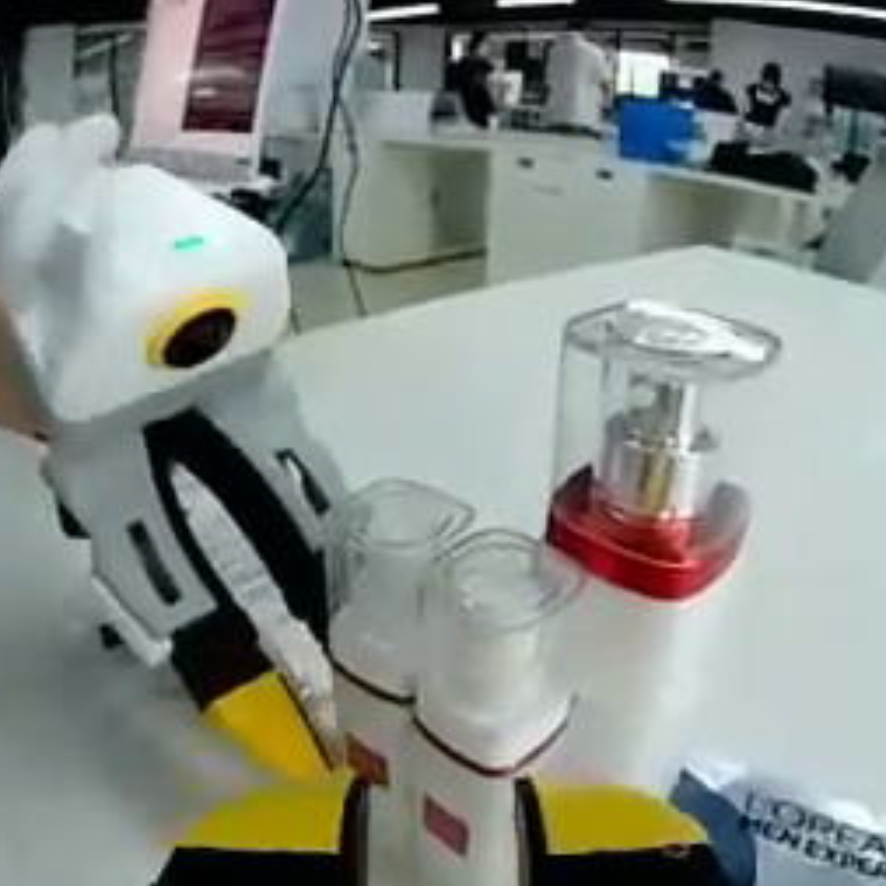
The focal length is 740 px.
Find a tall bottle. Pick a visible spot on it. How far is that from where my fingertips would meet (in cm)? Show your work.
Where the fingertips would meet: at (505, 752), depth ≈ 12.8 cm
Tall bottle: at (646, 509), depth ≈ 14.1 cm
Forward = object depth − fingertip depth = 14.1 − 12.8 = 1.3 cm
Right of the fingertips ≈ 2.8 cm
Down from the fingertips ≈ -4.4 cm
Total distance = √(forward² + right² + down²) = √(1.3² + 2.8² + (-4.4)²) = 5.4 cm
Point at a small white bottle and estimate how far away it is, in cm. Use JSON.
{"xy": [492, 677], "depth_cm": 14.1}
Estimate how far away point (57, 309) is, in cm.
16.8
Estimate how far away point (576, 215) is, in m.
2.669
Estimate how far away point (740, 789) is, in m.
0.224
